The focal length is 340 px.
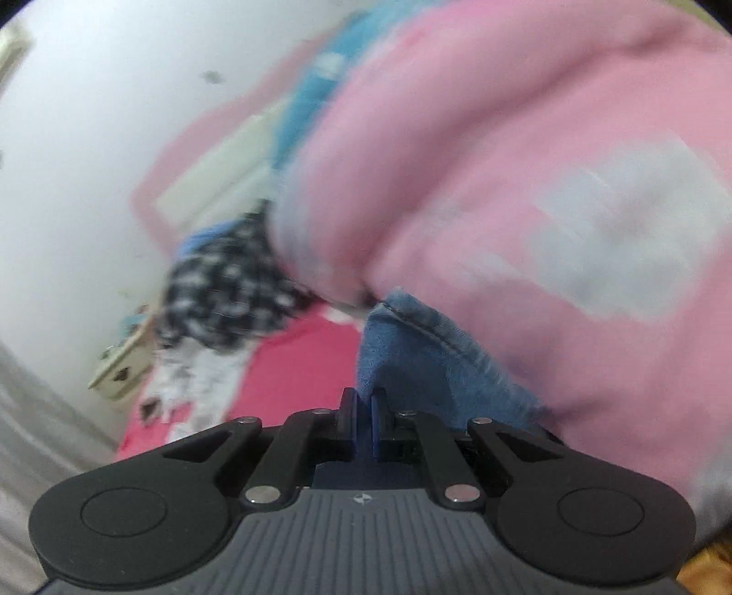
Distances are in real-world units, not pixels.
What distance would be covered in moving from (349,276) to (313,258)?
0.049 m

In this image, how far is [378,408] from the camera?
10.7 centimetres

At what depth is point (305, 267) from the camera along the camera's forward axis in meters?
0.441

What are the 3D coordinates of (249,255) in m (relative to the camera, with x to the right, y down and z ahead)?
(-0.225, -0.116, 0.647)

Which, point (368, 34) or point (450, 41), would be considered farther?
point (368, 34)

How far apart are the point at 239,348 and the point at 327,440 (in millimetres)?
638

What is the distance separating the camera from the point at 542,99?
6.91 inches

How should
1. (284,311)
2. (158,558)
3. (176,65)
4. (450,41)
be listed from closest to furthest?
1. (158,558)
2. (450,41)
3. (284,311)
4. (176,65)

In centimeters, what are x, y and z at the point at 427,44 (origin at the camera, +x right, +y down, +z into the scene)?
(5.5, -22.7, 21.8)

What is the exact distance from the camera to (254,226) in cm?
61.9

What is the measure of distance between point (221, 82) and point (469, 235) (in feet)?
4.801

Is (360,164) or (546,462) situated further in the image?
(360,164)

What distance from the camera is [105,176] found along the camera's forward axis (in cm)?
119.1

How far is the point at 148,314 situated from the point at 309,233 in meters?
1.400

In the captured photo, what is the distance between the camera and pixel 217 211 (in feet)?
4.380

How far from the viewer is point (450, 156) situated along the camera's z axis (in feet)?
0.786

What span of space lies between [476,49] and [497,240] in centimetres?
15.4

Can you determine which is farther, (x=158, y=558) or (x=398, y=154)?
(x=398, y=154)

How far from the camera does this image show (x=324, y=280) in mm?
437

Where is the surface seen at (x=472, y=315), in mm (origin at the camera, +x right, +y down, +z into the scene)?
(66, 1, 199)

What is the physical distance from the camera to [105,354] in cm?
144.5

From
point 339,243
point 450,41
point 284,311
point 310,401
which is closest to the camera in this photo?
point 450,41

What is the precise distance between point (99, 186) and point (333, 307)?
1496 mm
